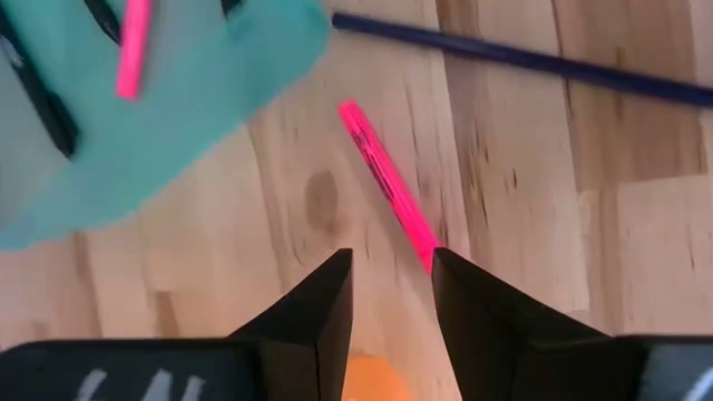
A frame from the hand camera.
How far does the TCP still need to travel forward to reach the level of the bright pink pen at pixel <383, 177>? Answer in inches. A rough figure will do.
2 inches

